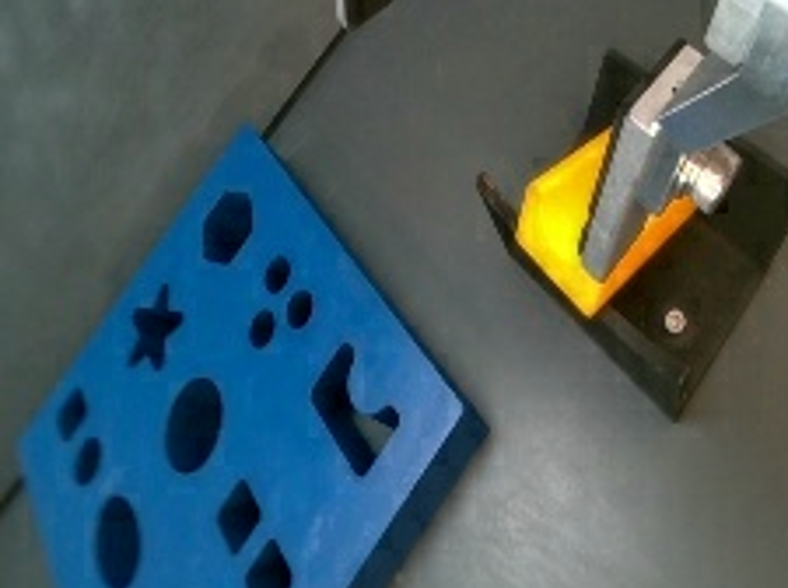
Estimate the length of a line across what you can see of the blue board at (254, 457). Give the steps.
Actual size ≈ 24.3 cm
Opposite edges: (92, 343), (401, 561)
Size in pixels = √((401 - 92)² + (561 - 343)²) = 378 px
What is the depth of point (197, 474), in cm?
31.5
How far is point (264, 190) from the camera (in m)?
0.365
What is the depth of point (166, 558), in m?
0.305
